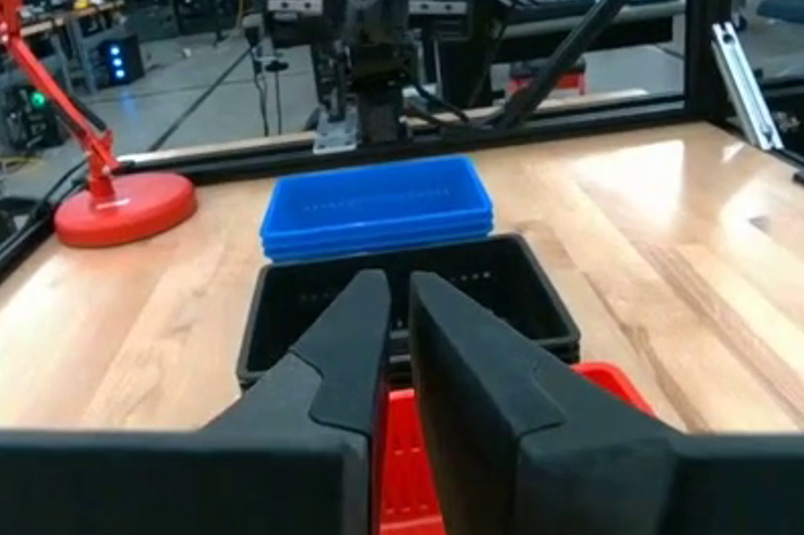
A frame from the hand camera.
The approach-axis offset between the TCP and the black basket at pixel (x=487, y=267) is 9.9 inches.
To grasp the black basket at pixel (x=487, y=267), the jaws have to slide right.
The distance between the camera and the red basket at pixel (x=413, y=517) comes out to 10.3 inches.
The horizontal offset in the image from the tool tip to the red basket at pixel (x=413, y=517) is 0.8 inches right.
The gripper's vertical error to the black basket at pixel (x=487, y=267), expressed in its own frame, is 4.7 inches down.
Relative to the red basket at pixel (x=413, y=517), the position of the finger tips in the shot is higher.
